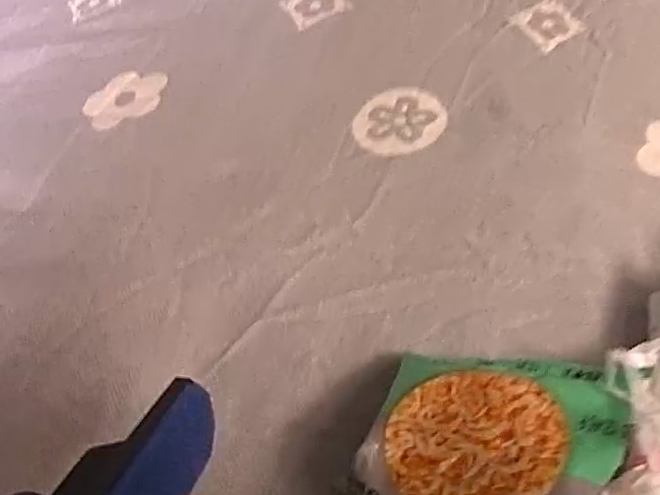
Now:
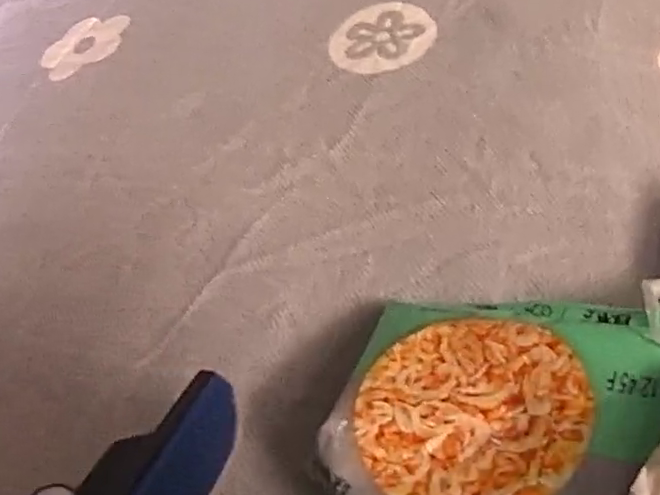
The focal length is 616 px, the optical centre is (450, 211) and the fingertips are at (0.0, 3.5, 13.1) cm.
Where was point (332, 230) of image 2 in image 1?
[355, 291]
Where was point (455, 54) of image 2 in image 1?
[462, 142]
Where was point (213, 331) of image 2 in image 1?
[252, 370]
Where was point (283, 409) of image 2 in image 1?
[313, 438]
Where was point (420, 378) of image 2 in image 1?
[435, 415]
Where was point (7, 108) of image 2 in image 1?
[50, 149]
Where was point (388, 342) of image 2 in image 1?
[409, 386]
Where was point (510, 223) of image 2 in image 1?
[504, 294]
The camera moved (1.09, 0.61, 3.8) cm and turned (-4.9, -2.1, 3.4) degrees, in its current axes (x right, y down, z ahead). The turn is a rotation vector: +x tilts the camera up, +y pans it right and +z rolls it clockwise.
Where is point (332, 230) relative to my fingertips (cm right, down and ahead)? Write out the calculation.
Same point in image 1: (355, 291)
Lens distortion: small
Without the rotation = (355, 291) rotated by (4.9, 2.1, -3.4) degrees = (382, 242)
Shift in x = 382 - 332 = 50 px
Pixels from centre = 382 - 450 = -68 px
Depth = (focal length · move right - pixels from centre · move ahead) / shift = (616 · 1.09 - (-68) · 3.8) / 50 = (671.44 - (-258.4)) / 50 = 929.84 / 50 = 18.6 cm
Right of the camera = (x - centre x) · depth / focal length = (332 - 450) · 18.6 / 616 = -3.6 cm
Down from the camera = (y - centre y) · depth / focal length = (230 - 211) · 18.6 / 616 = 0.6 cm
From the fingertips = (right, down, depth) - fingertips = (-3.6, 0.6, 18.6) - (0.0, 3.5, 13.1) = (-3.6, -2.9, 5.5) cm
Would closing now pinch that exact spot? no
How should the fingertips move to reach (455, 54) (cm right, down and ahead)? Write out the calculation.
Same point in image 1: (462, 142)
Lens distortion: too large to triangulate
Estimated depth ≈ 23.4 cm
Right of the camera = (x - centre x) · depth / focal length = (455 - 450) · 23.4 / 616 = 0.2 cm
Down from the camera = (y - centre y) · depth / focal length = (54 - 211) · 23.4 / 616 = -6.0 cm
From the fingertips = (right, down, depth) - fingertips = (0.2, -6.0, 23.4) - (0.0, 3.5, 13.1) = (0.2, -9.5, 10.3) cm
Would closing now pinch that exact spot? no
